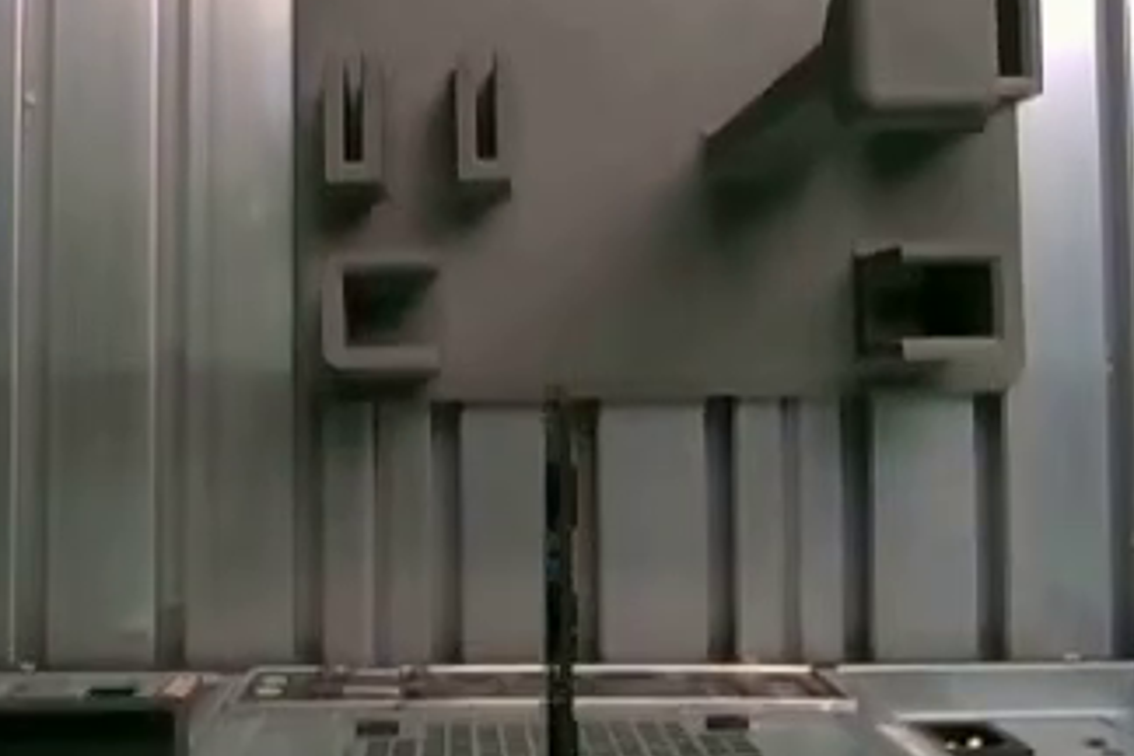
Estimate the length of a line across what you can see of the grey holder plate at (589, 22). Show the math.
Physical span ≈ 20.3 cm
Edges: (298, 27), (1033, 16)
Apparent span = √((1033 - 298)² + (27 - 16)²) = 735 px
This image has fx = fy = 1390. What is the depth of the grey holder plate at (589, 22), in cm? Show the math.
Depth = focal length · physical span / apparent span = 1390 · 20.3 / 735 = 38.4 cm
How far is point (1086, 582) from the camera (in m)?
0.40
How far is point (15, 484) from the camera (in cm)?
39.7
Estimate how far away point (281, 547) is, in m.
0.40
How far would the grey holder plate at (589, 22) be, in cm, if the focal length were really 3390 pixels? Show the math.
Depth = focal length · physical span / apparent span = 3390 · 20.3 / 735 = 93.6 cm
